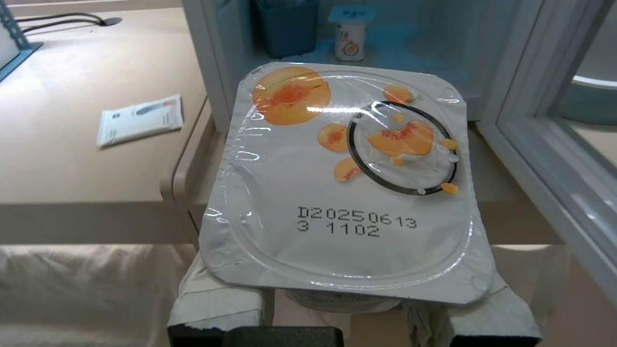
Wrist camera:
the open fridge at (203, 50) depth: 39.4 cm
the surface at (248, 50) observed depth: 49.1 cm
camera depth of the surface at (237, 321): 7.2 cm
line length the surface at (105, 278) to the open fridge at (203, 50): 59.0 cm
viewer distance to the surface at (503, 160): 39.4 cm
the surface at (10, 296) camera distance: 78.7 cm
